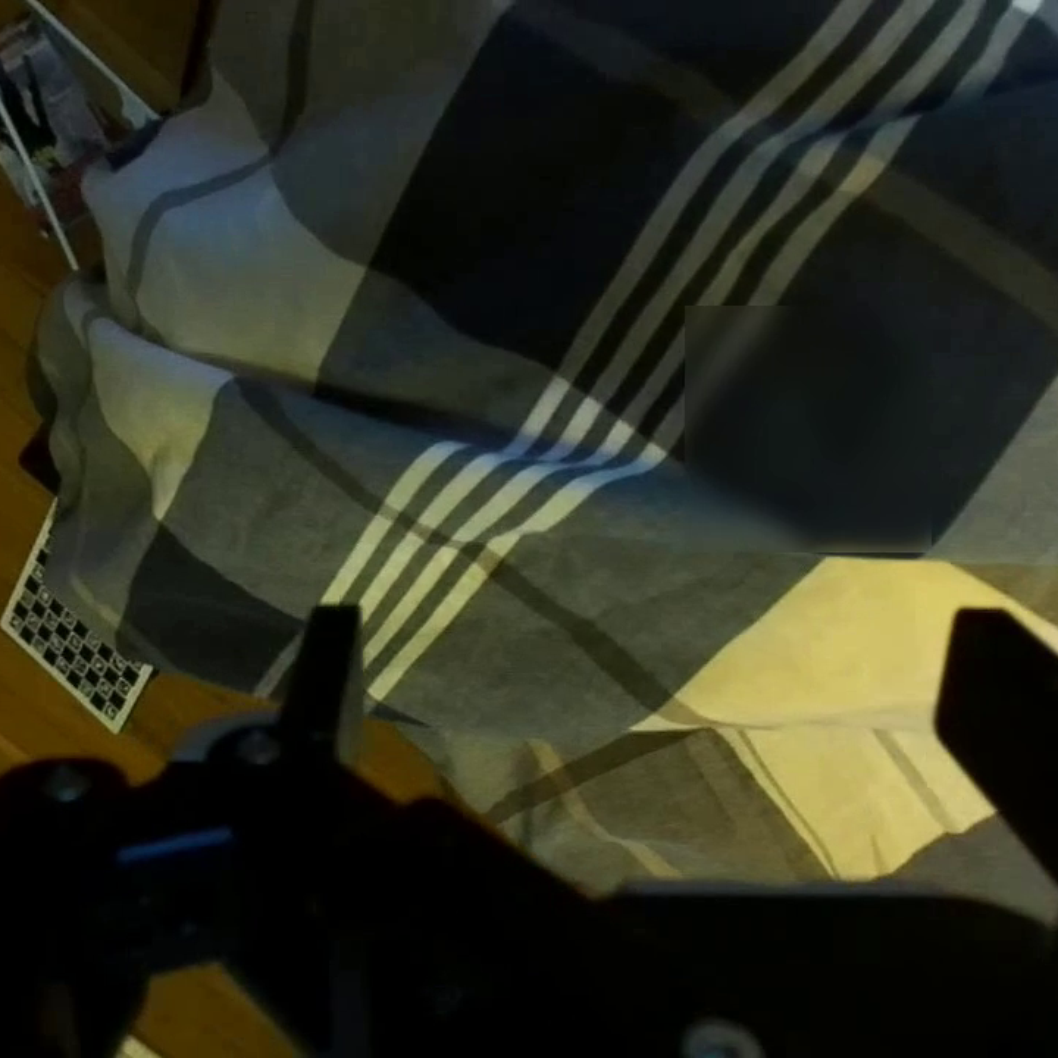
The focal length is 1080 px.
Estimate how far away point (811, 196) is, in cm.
25.3
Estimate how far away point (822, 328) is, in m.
0.256
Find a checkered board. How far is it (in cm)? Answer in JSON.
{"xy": [90, 670], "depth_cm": 127.0}
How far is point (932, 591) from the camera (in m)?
0.278
